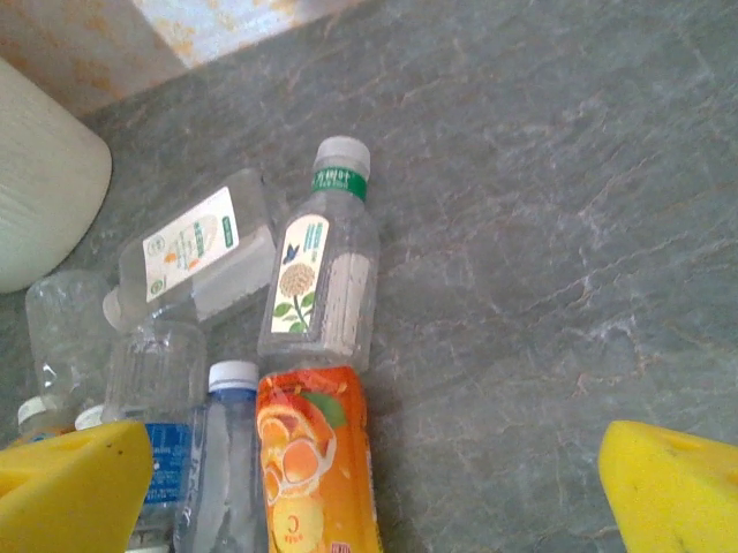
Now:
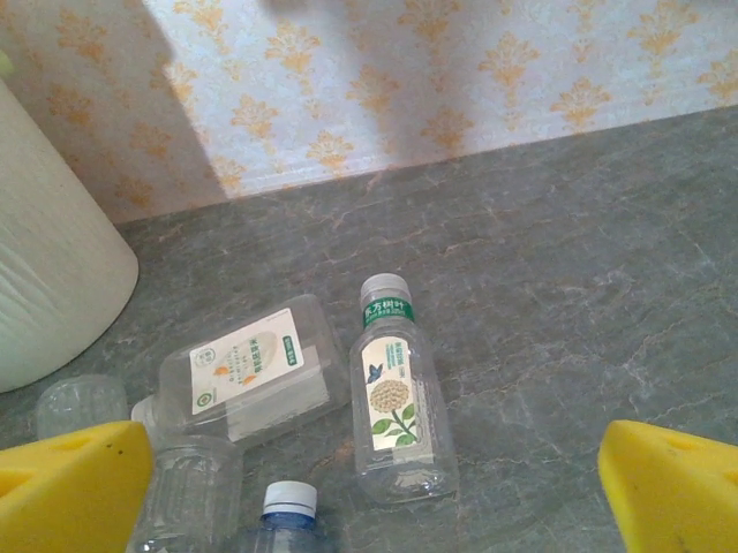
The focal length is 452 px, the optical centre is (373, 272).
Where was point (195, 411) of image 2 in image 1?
[149, 299]
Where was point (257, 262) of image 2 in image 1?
[217, 137]
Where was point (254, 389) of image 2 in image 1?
[197, 274]
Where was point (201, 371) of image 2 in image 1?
[153, 260]
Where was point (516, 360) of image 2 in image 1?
[465, 217]
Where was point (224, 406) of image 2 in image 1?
[173, 291]
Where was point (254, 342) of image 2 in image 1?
[197, 226]
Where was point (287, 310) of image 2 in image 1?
[226, 189]
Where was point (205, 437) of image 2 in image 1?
[158, 321]
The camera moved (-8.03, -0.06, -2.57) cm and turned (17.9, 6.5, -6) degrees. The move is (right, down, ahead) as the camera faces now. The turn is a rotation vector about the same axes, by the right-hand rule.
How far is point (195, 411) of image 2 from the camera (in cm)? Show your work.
Same point in image 1: (149, 299)
Lens distortion: small
Without the rotation = (149, 299) rotated by (-17.9, -6.5, 6) degrees = (53, 425)
Disparity in x = 53 − 195 = -142 px
Pixels from centre = 53 − 373 = -320 px
Depth = (focal length × move right − pixels from centre × move ahead) / disparity = (452 × (-8.03) − (-320) × (-2.57)) / (-142) = (-3629.56 − 822.4) / (-142) = -4451.96 / (-142) = 31.4 cm
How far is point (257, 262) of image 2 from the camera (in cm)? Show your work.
Same point in image 1: (217, 137)
Lens distortion: small
Without the rotation = (217, 137) rotated by (-17.9, -6.5, 6) degrees = (174, 261)
Disparity in x = 174 − 257 = -83 px
Pixels from centre = 174 − 373 = -199 px
Depth = (focal length × move right − pixels from centre × move ahead) / disparity = (452 × (-8.03) − (-199) × (-2.57)) / (-83) = (-3629.56 − 511.43) / (-83) = -4140.99 / (-83) = 49.9 cm
